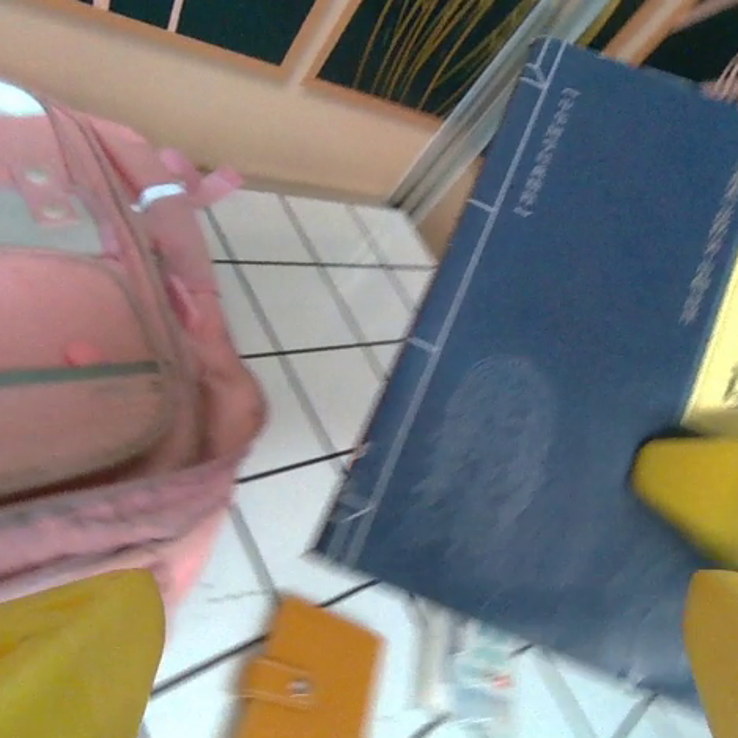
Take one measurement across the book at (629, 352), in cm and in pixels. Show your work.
True size ≈ 17.8 cm
Edges: (507, 630), (737, 109)
Size in pixels = √((737 − 507)² + (630 − 109)²) = 570 px
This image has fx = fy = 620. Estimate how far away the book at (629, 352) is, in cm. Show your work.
Distance from the camera = focal length × true size / size in pixels = 620 × 17.8 / 570 = 19.4 cm
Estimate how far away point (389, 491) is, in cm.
17.6
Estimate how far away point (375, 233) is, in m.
0.733
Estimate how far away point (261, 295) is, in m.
0.552
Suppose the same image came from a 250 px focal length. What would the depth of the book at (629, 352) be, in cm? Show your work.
Distance from the camera = focal length × true size / size in pixels = 250 × 17.8 / 570 = 7.8 cm
